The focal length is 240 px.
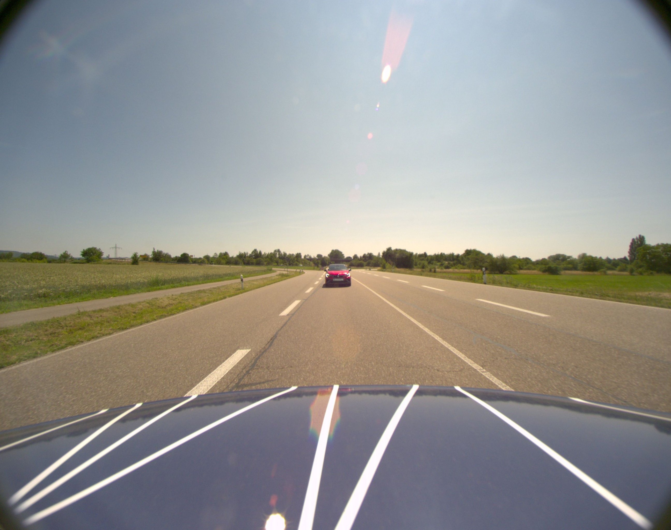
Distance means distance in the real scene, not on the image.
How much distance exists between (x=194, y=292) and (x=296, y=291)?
6334 millimetres

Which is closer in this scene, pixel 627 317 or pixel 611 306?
pixel 627 317

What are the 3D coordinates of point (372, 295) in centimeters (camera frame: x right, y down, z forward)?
(179, 142, 1185)

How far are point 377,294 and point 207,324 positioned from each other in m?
8.04

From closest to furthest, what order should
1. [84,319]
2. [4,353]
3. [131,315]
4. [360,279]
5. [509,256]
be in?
[4,353] < [84,319] < [131,315] < [360,279] < [509,256]

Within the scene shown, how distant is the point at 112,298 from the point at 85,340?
9.12 m

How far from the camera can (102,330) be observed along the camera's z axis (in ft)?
23.9

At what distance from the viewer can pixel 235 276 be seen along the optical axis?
103 feet

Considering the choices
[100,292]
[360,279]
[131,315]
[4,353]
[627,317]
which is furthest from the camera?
[360,279]

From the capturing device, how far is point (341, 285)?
1816cm

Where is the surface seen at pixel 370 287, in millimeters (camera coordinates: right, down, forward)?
(2268, 1336, 15892)

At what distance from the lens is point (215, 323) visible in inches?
280

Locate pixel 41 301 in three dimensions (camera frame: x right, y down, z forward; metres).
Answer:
(-14.90, 1.69, 11.90)

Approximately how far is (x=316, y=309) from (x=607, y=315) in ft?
28.8

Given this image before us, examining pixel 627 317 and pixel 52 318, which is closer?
pixel 627 317

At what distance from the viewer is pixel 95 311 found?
9304mm

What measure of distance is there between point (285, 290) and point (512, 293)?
498 inches

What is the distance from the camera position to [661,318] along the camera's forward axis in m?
6.30

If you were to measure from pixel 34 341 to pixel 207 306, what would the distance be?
483 cm

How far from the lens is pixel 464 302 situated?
9362mm

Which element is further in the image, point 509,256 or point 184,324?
point 509,256

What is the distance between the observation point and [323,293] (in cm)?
1363

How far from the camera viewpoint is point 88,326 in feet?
24.2
